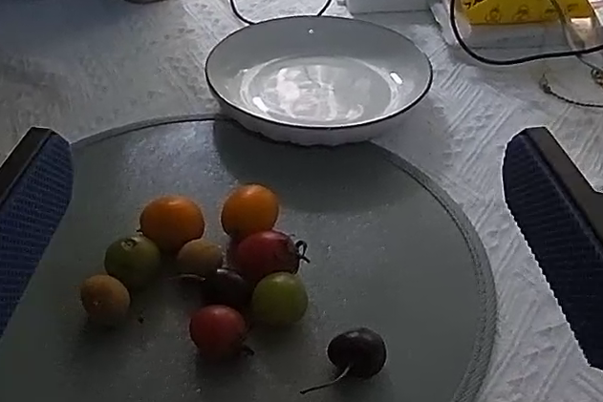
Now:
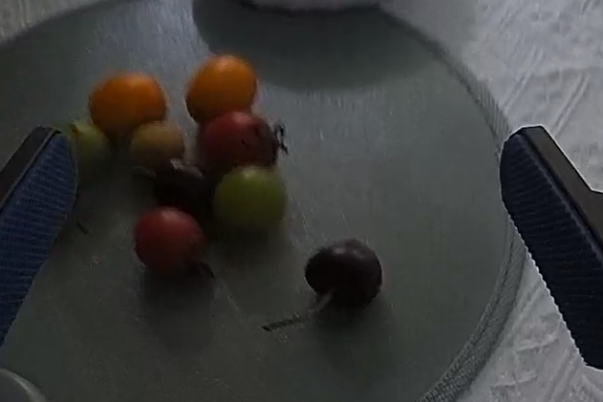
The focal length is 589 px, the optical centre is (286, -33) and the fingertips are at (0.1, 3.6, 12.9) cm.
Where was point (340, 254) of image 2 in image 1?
[354, 337]
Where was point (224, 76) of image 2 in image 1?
[251, 201]
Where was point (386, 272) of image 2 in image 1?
[388, 351]
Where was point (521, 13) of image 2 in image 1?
[489, 146]
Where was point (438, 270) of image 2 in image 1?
[426, 352]
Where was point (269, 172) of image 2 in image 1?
[294, 278]
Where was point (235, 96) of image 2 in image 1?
[261, 217]
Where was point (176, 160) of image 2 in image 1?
[220, 269]
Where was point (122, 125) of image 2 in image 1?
[170, 239]
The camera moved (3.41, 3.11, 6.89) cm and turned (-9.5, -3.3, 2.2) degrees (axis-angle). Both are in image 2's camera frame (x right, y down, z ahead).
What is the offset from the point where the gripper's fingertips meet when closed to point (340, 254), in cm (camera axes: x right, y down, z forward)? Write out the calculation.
Same point in image 1: (354, 337)
Lens distortion: too large to triangulate
Estimated depth ≈ 19.4 cm
Right of the camera ≈ 1.9 cm
Down from the camera ≈ 10.4 cm
From the fingertips = (right, down, depth) - fingertips = (1.9, 10.4, 19.4) - (0.1, 3.6, 12.9) = (1.8, 6.8, 6.5) cm
Would closing now pinch that exact spot? no
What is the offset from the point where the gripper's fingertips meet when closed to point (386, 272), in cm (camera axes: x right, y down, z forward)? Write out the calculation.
Same point in image 1: (388, 351)
Lens distortion: too large to triangulate
Estimated depth ≈ 20.8 cm
Right of the camera ≈ 4.0 cm
Down from the camera ≈ 12.1 cm
From the fingertips = (right, down, depth) - fingertips = (4.0, 12.1, 20.8) - (0.1, 3.6, 12.9) = (3.9, 8.5, 7.9) cm
Would closing now pinch that exact spot? no
